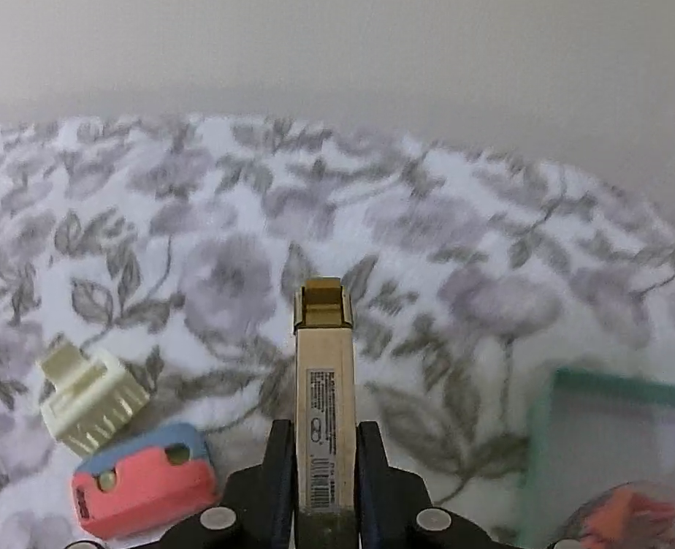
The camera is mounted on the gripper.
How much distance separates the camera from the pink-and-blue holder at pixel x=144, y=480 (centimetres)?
16
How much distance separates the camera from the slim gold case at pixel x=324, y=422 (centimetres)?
10
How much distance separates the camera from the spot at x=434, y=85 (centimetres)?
33
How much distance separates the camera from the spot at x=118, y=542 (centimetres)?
16
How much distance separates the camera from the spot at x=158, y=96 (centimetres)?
42
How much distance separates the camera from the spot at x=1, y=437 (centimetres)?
19
